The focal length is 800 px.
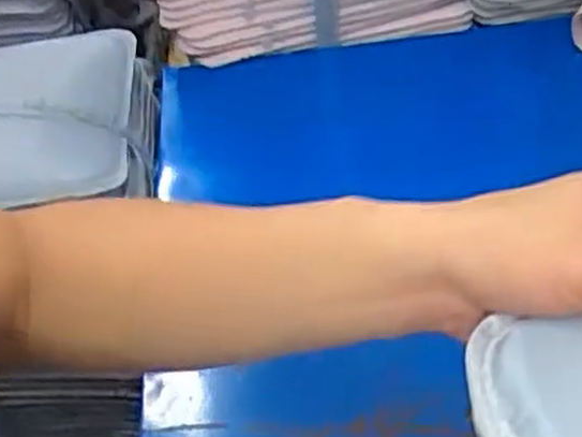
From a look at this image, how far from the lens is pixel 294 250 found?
0.361 meters

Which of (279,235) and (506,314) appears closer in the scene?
(506,314)

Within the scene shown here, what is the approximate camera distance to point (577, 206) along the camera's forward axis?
1.025 feet

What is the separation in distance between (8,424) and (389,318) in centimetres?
50.6

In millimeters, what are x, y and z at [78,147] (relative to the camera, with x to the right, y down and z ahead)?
(-158, -54, 606)

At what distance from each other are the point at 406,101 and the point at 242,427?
398 millimetres

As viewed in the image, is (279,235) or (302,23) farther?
(302,23)

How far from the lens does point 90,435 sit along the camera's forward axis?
0.780 m

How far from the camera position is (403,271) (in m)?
0.333

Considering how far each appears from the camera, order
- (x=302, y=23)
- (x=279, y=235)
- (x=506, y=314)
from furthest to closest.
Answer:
1. (x=302, y=23)
2. (x=279, y=235)
3. (x=506, y=314)

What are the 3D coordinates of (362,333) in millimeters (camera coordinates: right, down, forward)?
(32, 49, 359)

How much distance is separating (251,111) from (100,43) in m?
0.181

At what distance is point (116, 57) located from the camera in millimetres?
677

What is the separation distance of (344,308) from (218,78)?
482 mm

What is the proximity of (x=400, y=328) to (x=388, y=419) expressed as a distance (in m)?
0.155

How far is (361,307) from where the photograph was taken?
0.350 meters

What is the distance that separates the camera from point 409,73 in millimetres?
784

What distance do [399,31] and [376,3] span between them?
0.037 meters

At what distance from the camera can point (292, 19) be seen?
76.5 centimetres

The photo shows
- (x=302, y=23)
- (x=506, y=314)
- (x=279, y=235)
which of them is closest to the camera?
(x=506, y=314)

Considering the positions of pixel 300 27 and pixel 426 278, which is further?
pixel 300 27

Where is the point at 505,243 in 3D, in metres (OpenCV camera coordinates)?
(0.082, 0.009, 0.307)

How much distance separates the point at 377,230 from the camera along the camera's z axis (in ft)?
1.111
